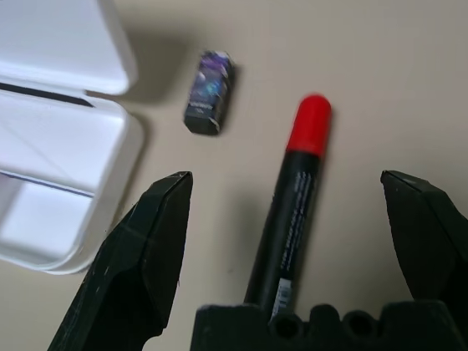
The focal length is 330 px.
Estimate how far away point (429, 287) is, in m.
0.087
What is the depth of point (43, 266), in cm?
14.6
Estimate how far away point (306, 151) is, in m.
0.149
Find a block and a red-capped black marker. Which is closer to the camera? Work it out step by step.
Block: at (208, 93), depth: about 16.6 cm
Red-capped black marker: at (287, 207), depth: about 14.0 cm
Compare the depths: 14.0 < 16.6
Closer: red-capped black marker
